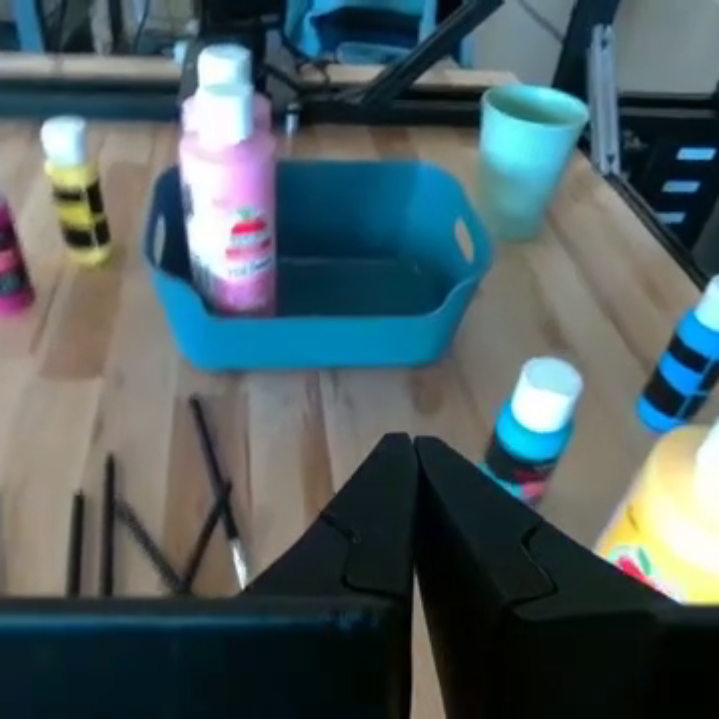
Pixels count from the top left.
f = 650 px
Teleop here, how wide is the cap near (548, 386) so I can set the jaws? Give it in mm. 26 mm
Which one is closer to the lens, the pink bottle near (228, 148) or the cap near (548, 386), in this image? the cap
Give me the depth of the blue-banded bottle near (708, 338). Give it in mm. 353 mm
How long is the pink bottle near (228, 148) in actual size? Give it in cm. 12 cm
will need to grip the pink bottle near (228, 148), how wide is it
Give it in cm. 5 cm
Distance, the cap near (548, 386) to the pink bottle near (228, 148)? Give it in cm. 19 cm
